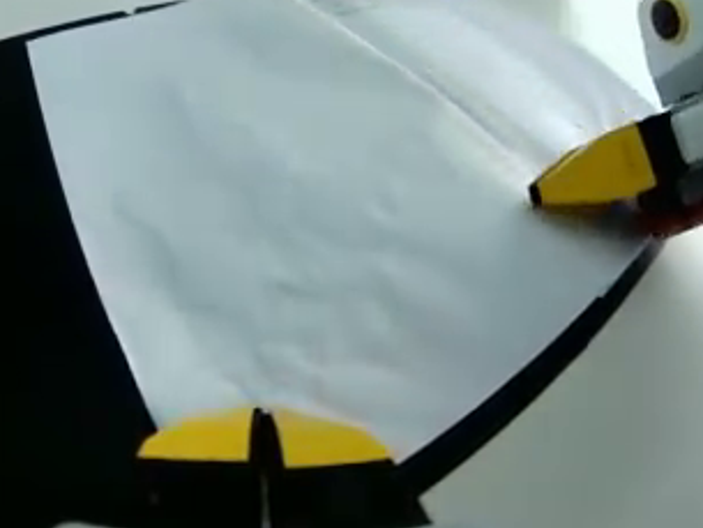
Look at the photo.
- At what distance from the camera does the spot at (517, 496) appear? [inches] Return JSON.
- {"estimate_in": 5.1}
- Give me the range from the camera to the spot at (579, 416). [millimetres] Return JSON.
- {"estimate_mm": 151}
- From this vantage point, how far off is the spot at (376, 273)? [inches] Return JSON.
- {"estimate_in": 6.6}
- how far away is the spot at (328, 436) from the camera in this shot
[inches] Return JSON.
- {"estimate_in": 3.8}
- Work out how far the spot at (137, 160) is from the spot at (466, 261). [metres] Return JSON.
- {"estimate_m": 0.136}
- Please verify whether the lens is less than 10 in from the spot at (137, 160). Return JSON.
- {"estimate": true}
